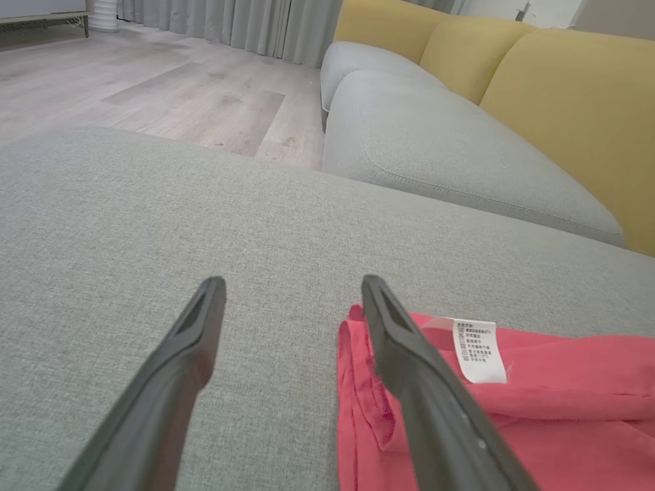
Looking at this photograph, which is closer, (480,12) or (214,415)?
(214,415)

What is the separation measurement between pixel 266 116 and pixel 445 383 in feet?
6.171

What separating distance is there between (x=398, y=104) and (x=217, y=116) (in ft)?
3.331

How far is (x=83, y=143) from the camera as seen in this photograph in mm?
350

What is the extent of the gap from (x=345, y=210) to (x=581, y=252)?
0.287 m

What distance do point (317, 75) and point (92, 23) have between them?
5.981ft

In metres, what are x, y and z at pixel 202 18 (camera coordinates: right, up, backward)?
(-1.183, 2.157, -3.191)

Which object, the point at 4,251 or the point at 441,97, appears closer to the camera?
the point at 4,251

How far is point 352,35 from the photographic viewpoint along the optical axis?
259.9cm

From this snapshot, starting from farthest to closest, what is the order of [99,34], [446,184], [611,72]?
[99,34]
[611,72]
[446,184]

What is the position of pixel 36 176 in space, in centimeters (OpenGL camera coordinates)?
(-25.4, 6.1, -27.4)

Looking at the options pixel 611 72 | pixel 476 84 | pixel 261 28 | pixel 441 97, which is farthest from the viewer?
pixel 261 28

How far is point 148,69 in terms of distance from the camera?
1.983m

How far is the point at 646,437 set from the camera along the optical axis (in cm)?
19.1

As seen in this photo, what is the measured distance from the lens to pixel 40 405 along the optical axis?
0.452ft

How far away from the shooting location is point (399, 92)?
1.054 metres

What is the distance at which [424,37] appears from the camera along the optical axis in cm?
249.9

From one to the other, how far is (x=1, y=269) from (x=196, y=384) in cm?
20.4

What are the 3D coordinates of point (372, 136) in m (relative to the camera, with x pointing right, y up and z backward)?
(0.091, 0.222, -0.725)

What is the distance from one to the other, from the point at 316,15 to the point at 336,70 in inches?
75.19

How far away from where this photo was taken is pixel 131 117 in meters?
1.350

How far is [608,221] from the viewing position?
0.695m
